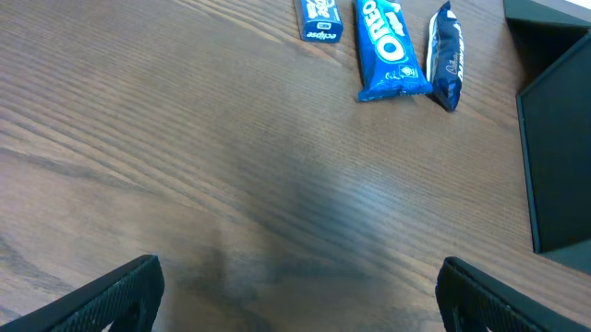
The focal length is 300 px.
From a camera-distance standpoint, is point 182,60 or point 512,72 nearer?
point 182,60

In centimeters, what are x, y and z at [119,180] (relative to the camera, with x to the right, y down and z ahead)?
(-11.5, 0.9, 19.2)

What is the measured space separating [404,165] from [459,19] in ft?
0.843

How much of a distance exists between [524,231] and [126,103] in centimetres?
31.8

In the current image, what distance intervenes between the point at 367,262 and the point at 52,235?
0.189 meters

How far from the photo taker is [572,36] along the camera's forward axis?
0.928 ft

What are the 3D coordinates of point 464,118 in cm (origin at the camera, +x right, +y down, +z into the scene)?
(15.7, -4.5, 28.3)

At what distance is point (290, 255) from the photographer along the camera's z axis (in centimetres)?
18.8

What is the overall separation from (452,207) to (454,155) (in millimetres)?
52

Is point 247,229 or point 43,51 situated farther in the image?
point 43,51

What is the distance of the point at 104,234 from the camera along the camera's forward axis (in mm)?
175

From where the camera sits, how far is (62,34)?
245 mm

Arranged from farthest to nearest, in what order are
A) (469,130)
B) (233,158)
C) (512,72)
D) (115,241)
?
(512,72), (469,130), (233,158), (115,241)

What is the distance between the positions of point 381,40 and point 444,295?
0.228 meters

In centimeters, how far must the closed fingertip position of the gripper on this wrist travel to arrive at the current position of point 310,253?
9.9

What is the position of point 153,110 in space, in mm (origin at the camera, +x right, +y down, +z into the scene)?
(-108, -42, 224)

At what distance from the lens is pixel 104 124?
0.211 metres

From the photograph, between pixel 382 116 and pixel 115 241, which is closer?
pixel 115 241

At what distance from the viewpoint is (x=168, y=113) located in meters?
0.225

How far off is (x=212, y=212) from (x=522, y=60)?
393 millimetres

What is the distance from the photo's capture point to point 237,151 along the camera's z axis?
21.9 centimetres

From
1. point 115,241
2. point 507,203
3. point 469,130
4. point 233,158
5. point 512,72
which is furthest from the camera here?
point 512,72

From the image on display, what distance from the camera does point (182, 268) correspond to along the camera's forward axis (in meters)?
0.173

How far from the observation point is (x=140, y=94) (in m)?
0.229

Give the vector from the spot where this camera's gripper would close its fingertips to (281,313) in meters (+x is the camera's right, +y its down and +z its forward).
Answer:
(-0.009, 0.050, 0.076)

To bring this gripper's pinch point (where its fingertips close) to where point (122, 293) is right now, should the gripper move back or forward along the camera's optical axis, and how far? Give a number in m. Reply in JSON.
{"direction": "back", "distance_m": 0.020}

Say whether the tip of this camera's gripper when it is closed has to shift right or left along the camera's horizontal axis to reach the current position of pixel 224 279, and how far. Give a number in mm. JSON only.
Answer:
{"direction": "left", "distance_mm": 42}
